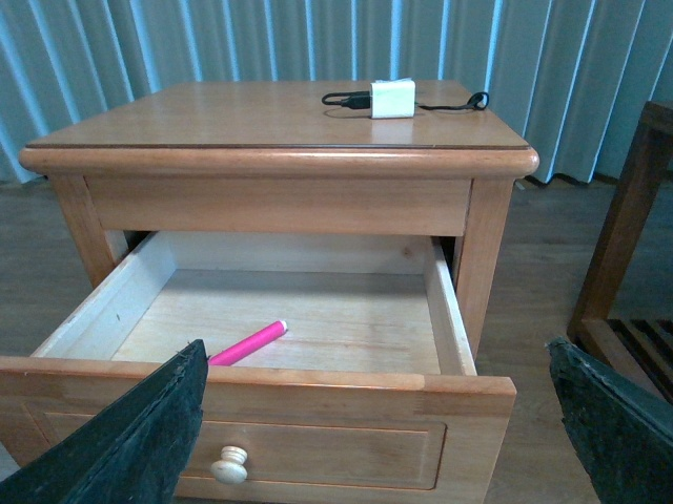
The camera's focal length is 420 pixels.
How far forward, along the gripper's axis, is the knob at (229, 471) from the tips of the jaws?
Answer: about 3.7 in
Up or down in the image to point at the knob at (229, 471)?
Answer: down
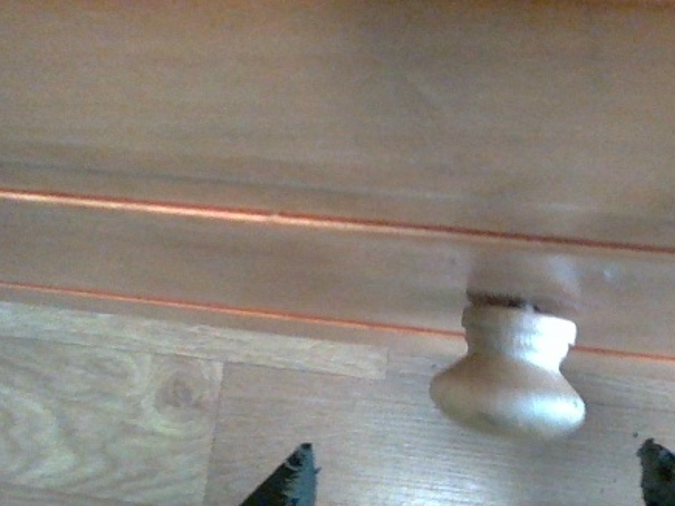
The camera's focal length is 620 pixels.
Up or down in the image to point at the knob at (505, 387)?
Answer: up
